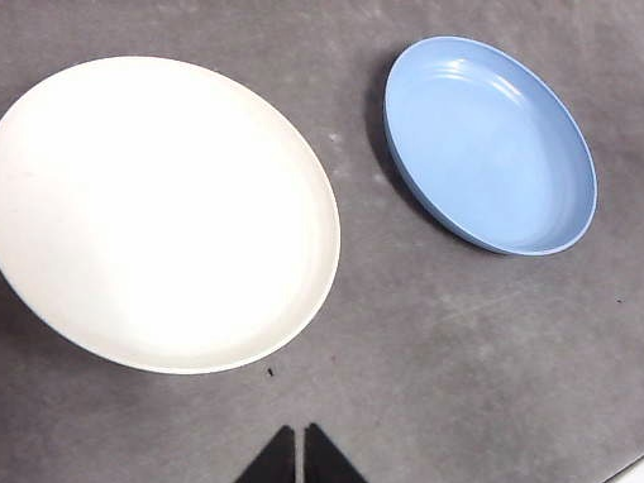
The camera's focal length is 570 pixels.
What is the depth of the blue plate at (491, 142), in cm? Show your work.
Real span ≈ 20.1 cm
Edges: (396, 58), (579, 240)
Span in pixels = √((579 - 396)² + (240 - 58)²) = 258 px
Depth = focal length · real span / span in pixels = 570 · 20.1 / 258 = 44.4 cm
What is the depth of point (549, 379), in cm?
41.9
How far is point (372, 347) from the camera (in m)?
0.373
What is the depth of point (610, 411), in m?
0.430
